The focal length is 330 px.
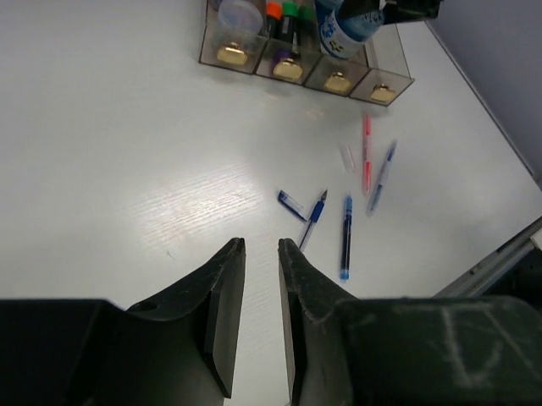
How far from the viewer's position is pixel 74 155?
0.344 metres

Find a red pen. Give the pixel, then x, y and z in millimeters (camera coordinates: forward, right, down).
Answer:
(367, 152), at (493, 139, -83)

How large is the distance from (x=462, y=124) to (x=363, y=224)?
335mm

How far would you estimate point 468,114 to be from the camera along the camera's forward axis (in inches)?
24.91

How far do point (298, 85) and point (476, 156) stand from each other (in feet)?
1.161

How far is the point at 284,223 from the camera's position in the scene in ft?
1.328

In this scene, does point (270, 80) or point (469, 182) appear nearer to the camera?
point (270, 80)

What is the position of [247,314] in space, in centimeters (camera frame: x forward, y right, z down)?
(35.1, -2.7, 11.3)

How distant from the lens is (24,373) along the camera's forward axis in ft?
0.099

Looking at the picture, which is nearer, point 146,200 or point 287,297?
point 287,297

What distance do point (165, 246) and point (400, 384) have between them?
340 mm

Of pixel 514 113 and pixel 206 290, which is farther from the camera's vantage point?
pixel 514 113

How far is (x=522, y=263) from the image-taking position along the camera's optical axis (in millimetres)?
525

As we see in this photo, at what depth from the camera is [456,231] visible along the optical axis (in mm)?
508

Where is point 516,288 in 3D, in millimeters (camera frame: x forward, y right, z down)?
(484, 359, 119)

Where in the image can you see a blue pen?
[345, 237]

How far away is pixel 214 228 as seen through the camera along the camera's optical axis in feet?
1.218

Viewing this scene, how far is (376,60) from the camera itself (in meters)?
0.589

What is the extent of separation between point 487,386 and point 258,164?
0.401 m
